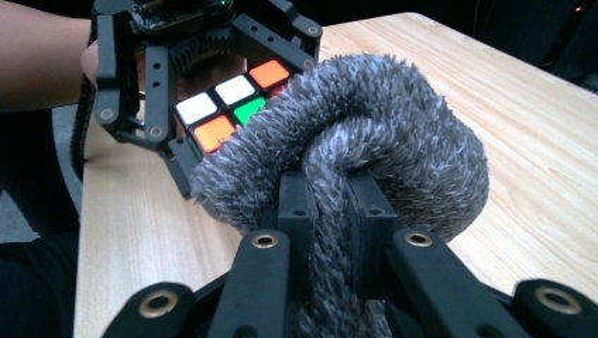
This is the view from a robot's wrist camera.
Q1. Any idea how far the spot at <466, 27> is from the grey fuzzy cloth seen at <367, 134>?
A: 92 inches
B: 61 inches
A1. B

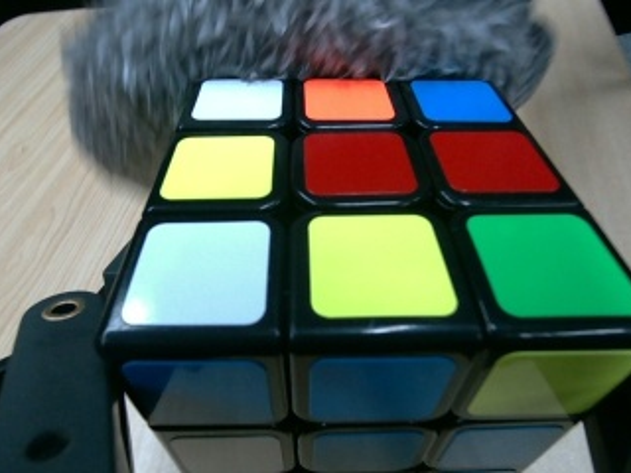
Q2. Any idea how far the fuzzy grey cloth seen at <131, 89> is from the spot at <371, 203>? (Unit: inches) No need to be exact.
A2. 2 inches

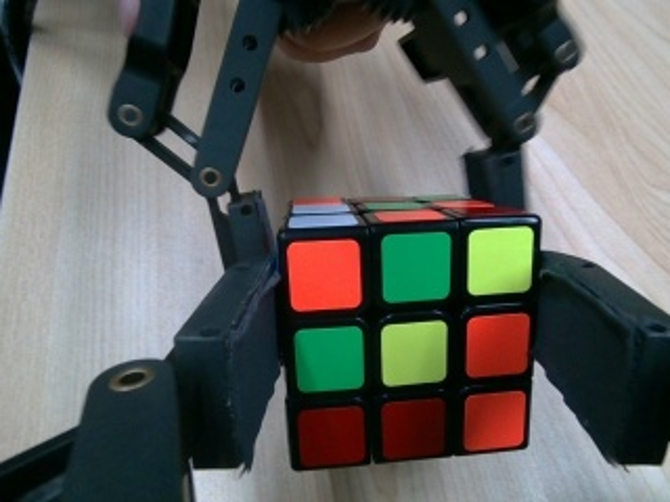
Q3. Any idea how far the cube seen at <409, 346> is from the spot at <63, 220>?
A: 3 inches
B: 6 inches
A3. B

